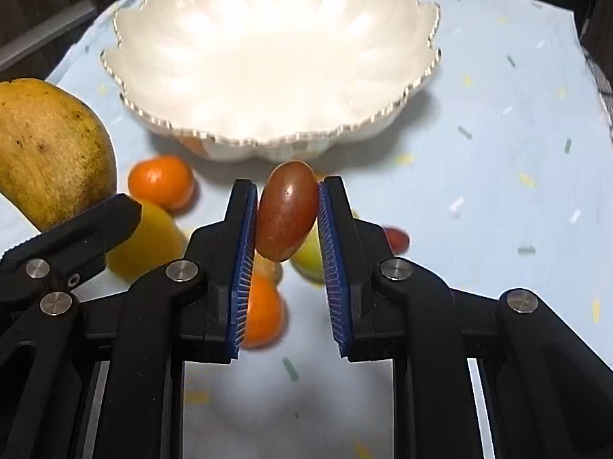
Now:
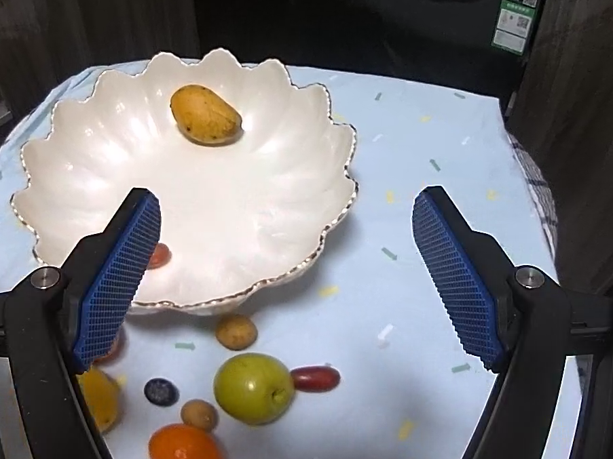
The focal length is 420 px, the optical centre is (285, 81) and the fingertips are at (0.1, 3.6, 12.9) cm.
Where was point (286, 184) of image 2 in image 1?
[368, 58]
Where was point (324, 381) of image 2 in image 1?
[394, 242]
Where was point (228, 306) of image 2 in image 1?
[310, 147]
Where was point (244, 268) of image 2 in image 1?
[326, 123]
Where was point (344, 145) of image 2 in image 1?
[427, 22]
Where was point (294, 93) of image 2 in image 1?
out of view
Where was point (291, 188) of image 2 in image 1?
[373, 62]
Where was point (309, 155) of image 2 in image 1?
[393, 33]
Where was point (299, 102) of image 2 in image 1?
out of view
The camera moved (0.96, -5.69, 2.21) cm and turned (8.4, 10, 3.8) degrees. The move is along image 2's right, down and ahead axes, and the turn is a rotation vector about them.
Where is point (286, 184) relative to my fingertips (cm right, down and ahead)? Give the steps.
Match in image 1: (368, 58)
Lens distortion: small
Corrected for the turn = (368, 58) rotated by (-8.4, -10, -3.8) degrees = (294, 117)
Shift in y = 117 − 184 = -67 px
Pixels from centre = 117 − 81 = 36 px
Depth = (focal length × move down − pixels from centre × move ahead) ÷ shift = (420 × (-5.69) − 36 × 2.21) ÷ (-67) = (-2389.8 − 79.56) ÷ (-67) = -2469.36 ÷ (-67) = 36.9 cm
Right of the camera ≈ 0.0 cm
Down from the camera ≈ 9.2 cm
From the fingertips = (right, down, depth) − fingertips = (0.0, 9.2, 36.9) − (0.1, 3.6, 12.9) = (-0.1, 5.6, 24.0) cm
Between the fingers? no
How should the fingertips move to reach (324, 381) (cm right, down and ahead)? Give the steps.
Match in image 1: (394, 242)
Lens distortion: too large to triangulate
Estimated depth ≈ 21.3 cm
Right of the camera ≈ 2.4 cm
Down from the camera ≈ 18.8 cm
From the fingertips = (right, down, depth) − fingertips = (2.4, 18.8, 21.3) − (0.1, 3.6, 12.9) = (2.3, 15.2, 8.4) cm
Between the fingers? no
